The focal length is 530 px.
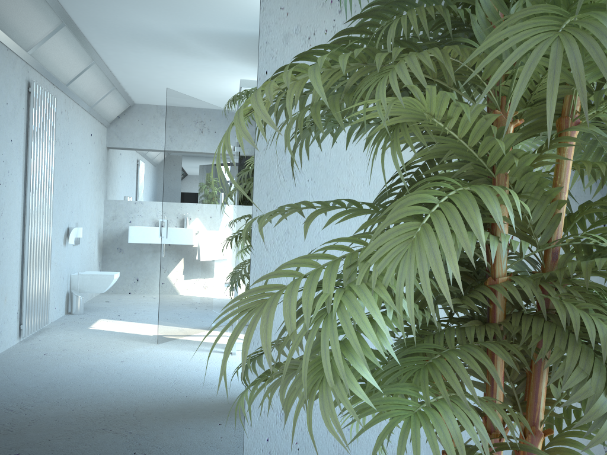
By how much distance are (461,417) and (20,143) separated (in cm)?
168

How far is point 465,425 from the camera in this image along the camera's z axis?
0.62 meters

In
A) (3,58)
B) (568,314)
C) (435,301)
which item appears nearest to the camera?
(568,314)

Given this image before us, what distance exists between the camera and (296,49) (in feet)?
6.18

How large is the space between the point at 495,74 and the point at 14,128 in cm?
172

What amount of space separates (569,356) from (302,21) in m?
1.54

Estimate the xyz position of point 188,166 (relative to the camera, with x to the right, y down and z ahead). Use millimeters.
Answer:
(-403, -216, 1847)

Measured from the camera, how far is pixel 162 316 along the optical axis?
1.84m

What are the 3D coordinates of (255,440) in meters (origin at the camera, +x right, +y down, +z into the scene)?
(-0.17, 0.76, 1.88)

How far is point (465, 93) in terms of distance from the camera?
1.39 metres

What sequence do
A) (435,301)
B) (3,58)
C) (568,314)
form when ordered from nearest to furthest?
(568,314)
(435,301)
(3,58)

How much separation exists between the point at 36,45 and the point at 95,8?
0.77 feet

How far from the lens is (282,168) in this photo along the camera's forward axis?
1.88m

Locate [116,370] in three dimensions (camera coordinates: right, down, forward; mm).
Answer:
(-647, 495, 1819)

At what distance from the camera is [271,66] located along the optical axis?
1871mm

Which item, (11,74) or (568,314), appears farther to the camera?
(11,74)

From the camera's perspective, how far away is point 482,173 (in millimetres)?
832

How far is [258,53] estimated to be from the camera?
1.88 metres

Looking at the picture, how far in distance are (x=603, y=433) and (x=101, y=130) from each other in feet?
5.52

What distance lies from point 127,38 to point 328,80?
3.94 feet

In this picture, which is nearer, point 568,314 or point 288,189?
point 568,314

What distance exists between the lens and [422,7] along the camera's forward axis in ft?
2.67
